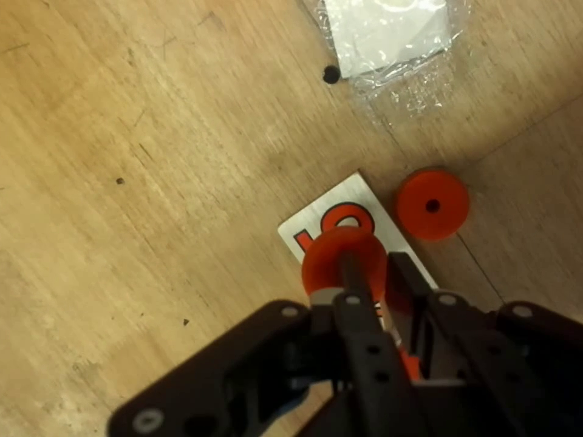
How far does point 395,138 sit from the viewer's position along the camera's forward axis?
23.2 cm

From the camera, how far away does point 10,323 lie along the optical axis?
289mm

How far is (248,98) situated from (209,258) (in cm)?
9.4

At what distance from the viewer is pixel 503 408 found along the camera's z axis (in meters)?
0.078

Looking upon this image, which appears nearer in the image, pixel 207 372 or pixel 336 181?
pixel 207 372

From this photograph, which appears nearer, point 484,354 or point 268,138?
point 484,354

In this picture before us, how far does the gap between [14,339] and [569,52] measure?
359 mm

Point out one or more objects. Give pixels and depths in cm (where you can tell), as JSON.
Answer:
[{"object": "red-orange block", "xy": [347, 237]}, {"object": "white strip", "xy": [313, 227]}, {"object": "round block", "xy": [432, 202], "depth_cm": 23.1}]

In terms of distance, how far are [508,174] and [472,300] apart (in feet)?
0.233

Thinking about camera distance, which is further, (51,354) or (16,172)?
(51,354)

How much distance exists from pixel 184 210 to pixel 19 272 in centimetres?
11.7

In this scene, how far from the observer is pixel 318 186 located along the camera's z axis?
244 mm

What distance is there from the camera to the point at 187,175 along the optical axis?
252mm

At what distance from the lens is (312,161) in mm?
240

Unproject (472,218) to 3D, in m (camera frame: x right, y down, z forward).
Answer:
(0.096, 0.000, 0.235)

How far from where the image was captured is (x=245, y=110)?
239 mm

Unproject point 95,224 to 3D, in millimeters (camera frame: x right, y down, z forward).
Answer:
(-116, 4, 266)

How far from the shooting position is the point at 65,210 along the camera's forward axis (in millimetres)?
266
